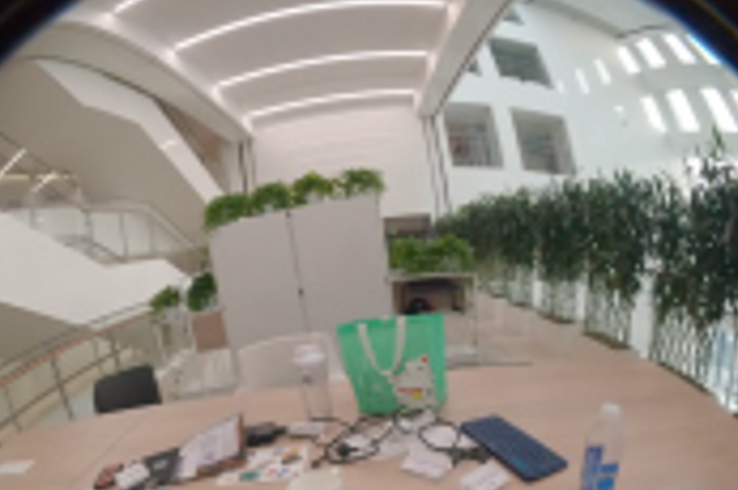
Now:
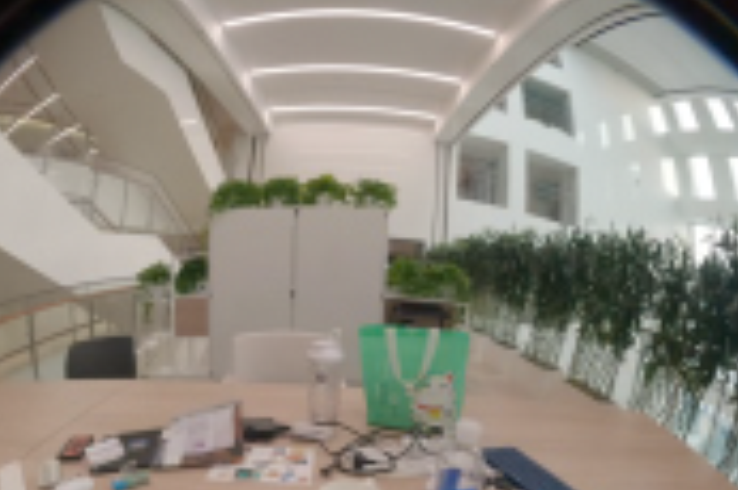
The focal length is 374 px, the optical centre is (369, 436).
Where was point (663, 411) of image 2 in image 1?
[679, 352]
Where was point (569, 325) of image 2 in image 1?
[577, 278]
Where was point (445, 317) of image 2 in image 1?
[456, 289]
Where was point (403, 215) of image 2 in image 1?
[401, 193]
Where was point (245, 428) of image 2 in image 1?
[248, 435]
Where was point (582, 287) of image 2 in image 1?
[582, 237]
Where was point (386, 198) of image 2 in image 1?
[372, 184]
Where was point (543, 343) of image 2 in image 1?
[558, 298]
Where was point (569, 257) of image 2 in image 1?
[564, 210]
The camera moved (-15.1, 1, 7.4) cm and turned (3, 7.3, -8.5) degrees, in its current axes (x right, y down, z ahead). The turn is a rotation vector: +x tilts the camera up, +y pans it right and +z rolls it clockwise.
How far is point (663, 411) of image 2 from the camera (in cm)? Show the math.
In image 1: (679, 352)
Lens distortion: too large to triangulate
Depth by eye ≈ 205.8 cm
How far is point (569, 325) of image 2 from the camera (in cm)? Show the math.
In image 1: (577, 278)
Lens distortion: too large to triangulate
Depth by eye ≈ 306.4 cm
